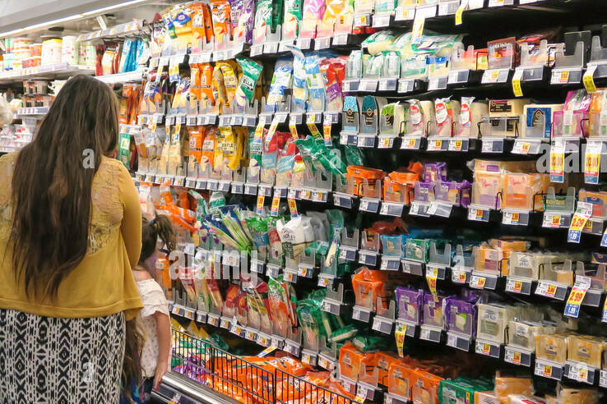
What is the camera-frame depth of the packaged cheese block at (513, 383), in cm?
373.4
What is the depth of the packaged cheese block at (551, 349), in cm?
350.8
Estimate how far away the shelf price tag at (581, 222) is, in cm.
339.2
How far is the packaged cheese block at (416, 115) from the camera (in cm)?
403.9
